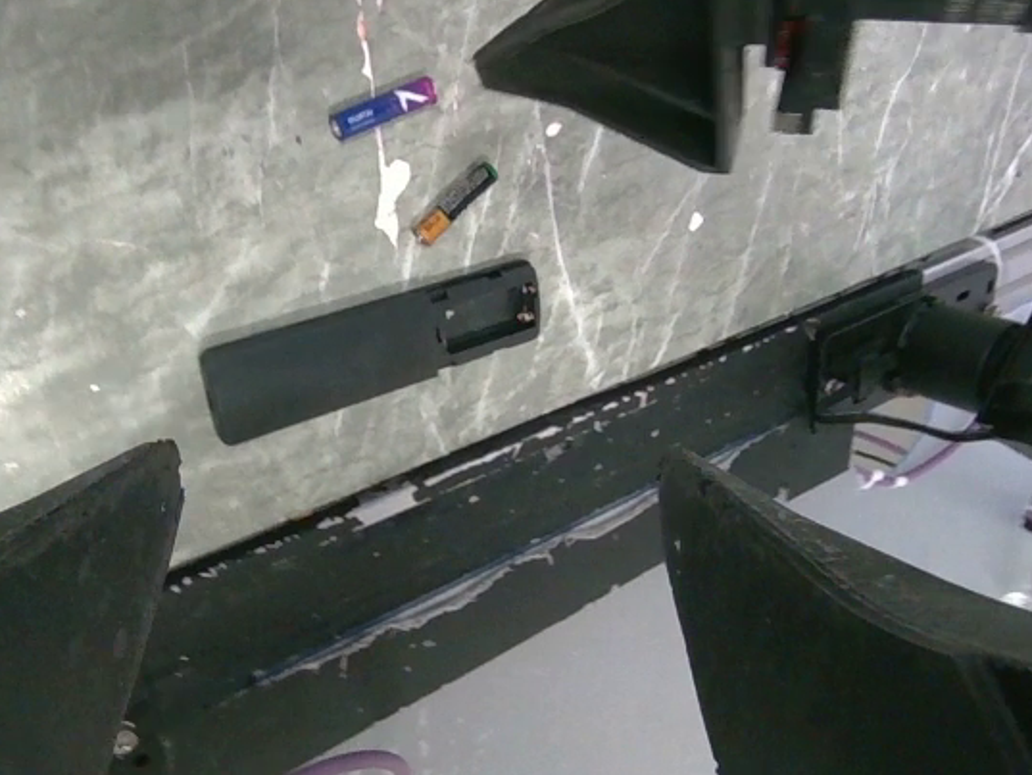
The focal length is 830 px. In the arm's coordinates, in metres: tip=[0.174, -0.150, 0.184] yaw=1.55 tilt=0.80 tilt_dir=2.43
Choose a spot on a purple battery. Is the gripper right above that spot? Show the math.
Purple battery: pixel (408, 99)
Spot straight below the gripper: (156, 284)
Error right in the picture ~ 0.095 m
Error up in the picture ~ 0.064 m
Picture right, in the arm's axes = (cos(yaw), sin(yaw)) = (cos(1.55), sin(1.55)) = (0.021, 1.000)
Picture up, in the arm's axes = (-sin(yaw), cos(yaw)) = (-1.000, 0.021)
Move = error right * picture right + error up * picture up = 0.095 * (0.021, 1.000) + 0.064 * (-1.000, 0.021) = (-0.062, 0.096) m
New position = tip + move = (0.174, -0.150) + (-0.062, 0.096) = (0.112, -0.054) m
Distance to move = sqrt((-0.062)**2 + 0.096**2) = 0.114 m
Lined up (within 0.02 m)? 0.114 >= 0.02, so no
